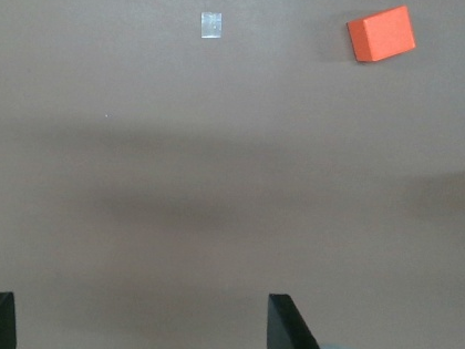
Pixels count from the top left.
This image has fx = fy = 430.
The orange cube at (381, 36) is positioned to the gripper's right.
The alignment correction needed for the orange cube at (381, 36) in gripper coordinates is 9.8 in right and 6.0 in up.
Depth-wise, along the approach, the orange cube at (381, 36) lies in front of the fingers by 13.1 in.
